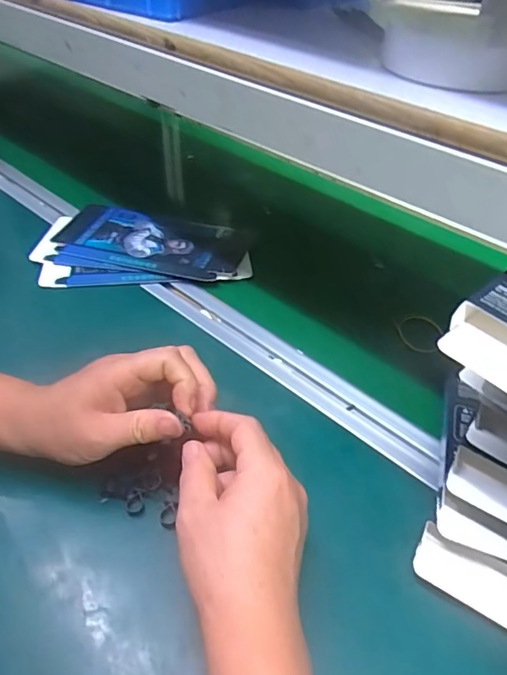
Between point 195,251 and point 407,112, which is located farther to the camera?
point 195,251

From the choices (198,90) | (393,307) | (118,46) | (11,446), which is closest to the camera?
(11,446)

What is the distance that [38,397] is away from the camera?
34.8 centimetres

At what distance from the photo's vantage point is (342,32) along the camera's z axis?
0.46 meters

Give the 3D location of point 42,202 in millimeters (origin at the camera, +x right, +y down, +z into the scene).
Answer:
(-272, -174, 657)

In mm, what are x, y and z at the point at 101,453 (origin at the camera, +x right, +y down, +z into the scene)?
(-98, 75, 328)

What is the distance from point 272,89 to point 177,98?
98 millimetres

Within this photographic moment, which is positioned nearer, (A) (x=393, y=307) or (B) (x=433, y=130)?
(B) (x=433, y=130)

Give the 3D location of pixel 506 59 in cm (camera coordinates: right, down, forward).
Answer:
(14.8, -16.4, 29.9)

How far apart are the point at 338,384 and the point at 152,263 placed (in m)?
0.24

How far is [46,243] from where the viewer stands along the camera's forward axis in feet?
1.85

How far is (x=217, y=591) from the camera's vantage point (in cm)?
24.4

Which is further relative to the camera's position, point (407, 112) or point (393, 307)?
point (393, 307)

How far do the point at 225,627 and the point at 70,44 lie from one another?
0.49 metres

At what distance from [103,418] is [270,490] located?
4.83 inches

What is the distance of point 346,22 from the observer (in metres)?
0.45

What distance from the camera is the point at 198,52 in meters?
0.38

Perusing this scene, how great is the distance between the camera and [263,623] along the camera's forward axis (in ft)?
0.77

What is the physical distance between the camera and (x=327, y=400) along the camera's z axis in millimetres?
433

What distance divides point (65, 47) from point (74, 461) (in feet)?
1.26

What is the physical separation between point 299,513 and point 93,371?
15.9 centimetres

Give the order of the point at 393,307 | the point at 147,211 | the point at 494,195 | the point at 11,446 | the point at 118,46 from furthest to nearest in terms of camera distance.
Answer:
the point at 147,211, the point at 393,307, the point at 118,46, the point at 11,446, the point at 494,195

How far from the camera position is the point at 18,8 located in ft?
1.60
